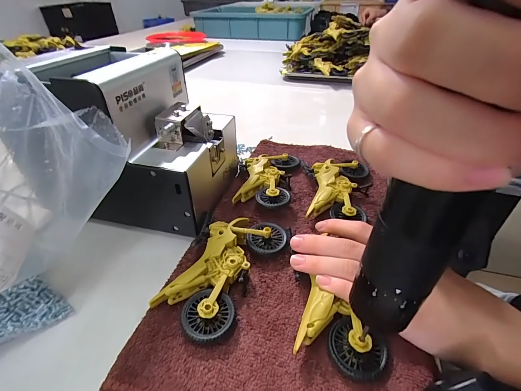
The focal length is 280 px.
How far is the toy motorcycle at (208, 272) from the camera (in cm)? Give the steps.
Opposite edges: (276, 225), (191, 339)
Actual size ≈ 11.7 cm
Size in the image = √((276 − 191)² + (339 − 225)²) = 142 px
Depth = focal length × actual size / size in the image = 280 × 11.7 / 142 = 23.1 cm
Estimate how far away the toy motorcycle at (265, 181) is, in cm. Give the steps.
Opposite edges: (231, 199), (290, 198)
Actual size ≈ 7.0 cm
Size in the image = √((290 − 231)² + (199 − 198)²) = 59 px
Depth = focal length × actual size / size in the image = 280 × 7.0 / 59 = 33.2 cm
